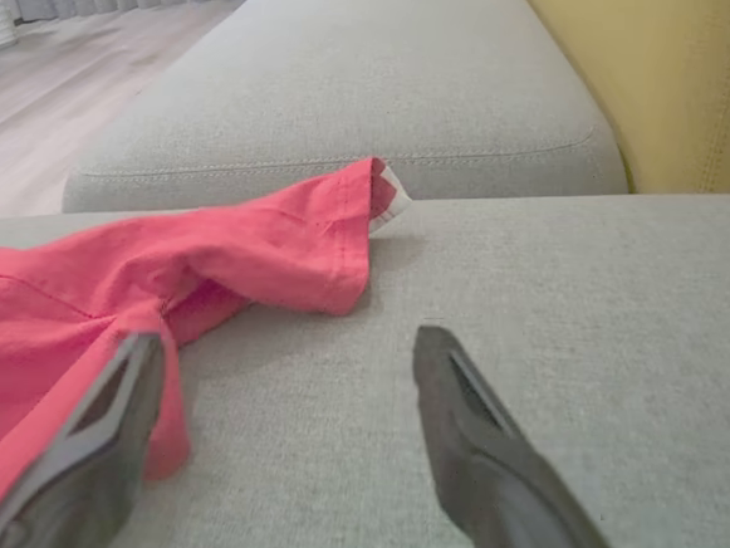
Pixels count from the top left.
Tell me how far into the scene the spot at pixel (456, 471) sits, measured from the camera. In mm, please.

About 86 mm from the camera.

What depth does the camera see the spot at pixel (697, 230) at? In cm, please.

34.8 cm or so.

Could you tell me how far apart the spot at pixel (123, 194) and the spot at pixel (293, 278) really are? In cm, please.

The distance is about 39.6 cm.

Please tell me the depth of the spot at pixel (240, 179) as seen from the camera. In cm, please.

About 58.4 cm.

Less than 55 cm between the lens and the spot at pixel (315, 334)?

Yes

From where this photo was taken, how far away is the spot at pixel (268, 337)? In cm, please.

Estimated at 27.5 cm.

